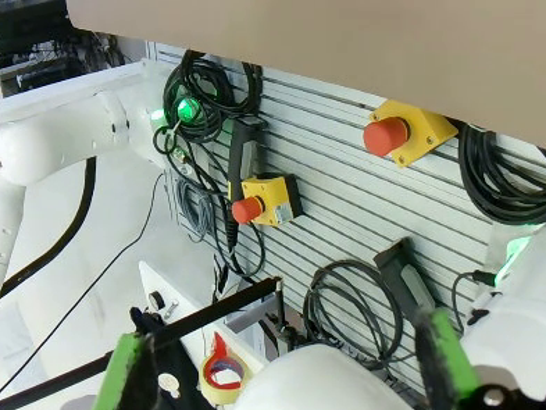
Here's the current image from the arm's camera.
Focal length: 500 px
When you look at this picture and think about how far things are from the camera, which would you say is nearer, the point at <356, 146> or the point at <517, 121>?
The point at <517, 121>.

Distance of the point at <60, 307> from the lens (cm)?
Approximately 210 cm.

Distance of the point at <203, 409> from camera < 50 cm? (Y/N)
N.

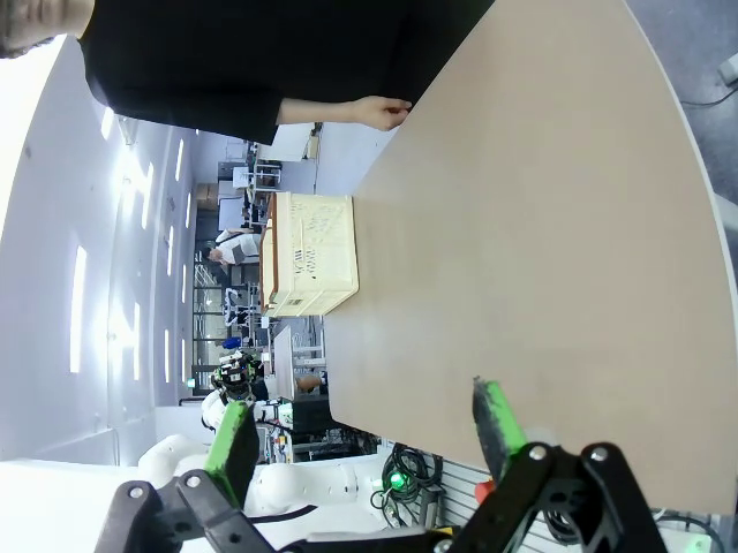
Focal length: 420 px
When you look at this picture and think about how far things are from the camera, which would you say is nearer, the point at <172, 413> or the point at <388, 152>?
The point at <388, 152>.

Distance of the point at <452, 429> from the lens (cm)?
Approximately 60 cm.

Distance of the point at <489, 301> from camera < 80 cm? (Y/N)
Y.

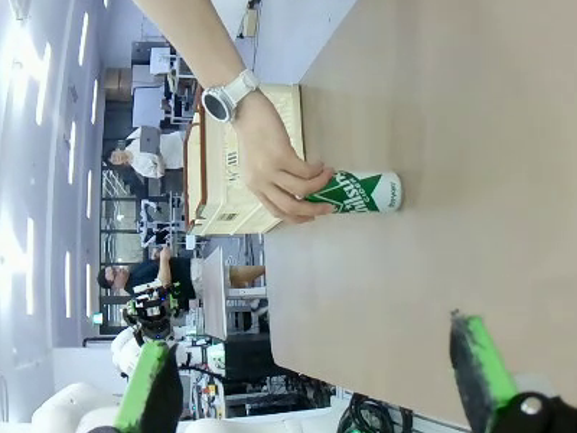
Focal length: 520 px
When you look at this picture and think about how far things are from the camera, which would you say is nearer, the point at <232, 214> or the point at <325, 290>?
The point at <325, 290>.

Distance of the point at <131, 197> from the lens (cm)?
Approximately 541 cm.

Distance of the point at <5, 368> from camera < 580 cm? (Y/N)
Y.

